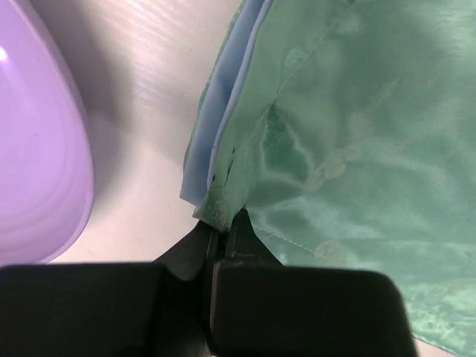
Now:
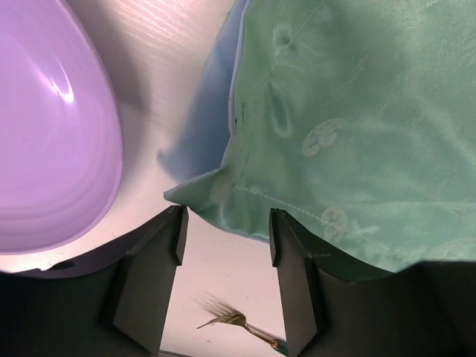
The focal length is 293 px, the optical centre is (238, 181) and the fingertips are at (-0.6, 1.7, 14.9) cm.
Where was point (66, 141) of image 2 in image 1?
[24, 151]
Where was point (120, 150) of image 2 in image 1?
[90, 166]
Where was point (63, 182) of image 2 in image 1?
[24, 197]
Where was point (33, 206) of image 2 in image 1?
out of view
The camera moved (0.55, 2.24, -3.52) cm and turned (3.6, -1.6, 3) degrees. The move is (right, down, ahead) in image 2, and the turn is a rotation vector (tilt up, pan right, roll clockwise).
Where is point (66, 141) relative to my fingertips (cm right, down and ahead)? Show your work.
Match in image 1: (24, 151)
Lens distortion: small
Corrected for the turn = (24, 151) rotated by (-3.6, 1.6, -3) degrees = (36, 181)
Disparity in y = 181 - 141 = 40 px
Pixels from centre = 181 - 181 = 0 px
Depth = (focal length × move down - pixels from centre × move ahead) / disparity = (293 × 2.24 - 0 × (-3.52)) / 40 = (656.32 - 0) / 40 = 656.32 / 40 = 16.4 cm
Right of the camera = (x - centre x) × depth / focal length = (66 - 238) × 16.4 / 293 = -9.6 cm
Down from the camera = (y - centre y) × depth / focal length = (141 - 181) × 16.4 / 293 = -2.2 cm
Offset = (right, down, depth) - fingertips = (-9.6, -2.2, 16.4) - (-0.6, 1.7, 14.9) = (-9.0, -3.9, 1.5) cm
Would the fingertips close on that exact spot? no
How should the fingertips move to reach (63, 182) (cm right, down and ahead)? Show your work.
Match in image 1: (24, 197)
Lens distortion: small
Corrected for the turn = (24, 197) rotated by (-3.6, 1.6, -3) degrees = (37, 226)
Disparity in y = 226 - 182 = 44 px
Pixels from centre = 226 - 181 = 45 px
Depth = (focal length × move down - pixels from centre × move ahead) / disparity = (293 × 2.24 - 45 × (-3.52)) / 44 = (656.32 - (-158.4)) / 44 = 814.72 / 44 = 18.5 cm
Right of the camera = (x - centre x) × depth / focal length = (63 - 238) × 18.5 / 293 = -11.0 cm
Down from the camera = (y - centre y) × depth / focal length = (182 - 181) × 18.5 / 293 = 0.1 cm
Offset = (right, down, depth) - fingertips = (-11.0, 0.1, 18.5) - (-0.6, 1.7, 14.9) = (-10.4, -1.6, 3.6) cm
Would the fingertips close on that exact spot? no
